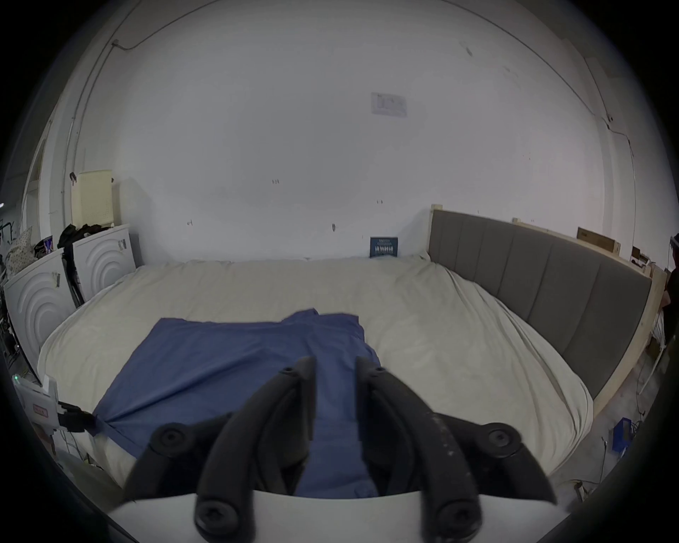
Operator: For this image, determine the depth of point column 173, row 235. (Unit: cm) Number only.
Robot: 111.4
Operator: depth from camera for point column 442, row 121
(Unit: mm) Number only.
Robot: 947
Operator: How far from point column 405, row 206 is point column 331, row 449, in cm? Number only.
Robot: 120.8
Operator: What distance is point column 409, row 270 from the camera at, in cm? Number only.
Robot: 90.7
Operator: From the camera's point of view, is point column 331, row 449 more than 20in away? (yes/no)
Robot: no
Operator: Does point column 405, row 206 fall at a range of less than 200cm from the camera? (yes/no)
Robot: yes
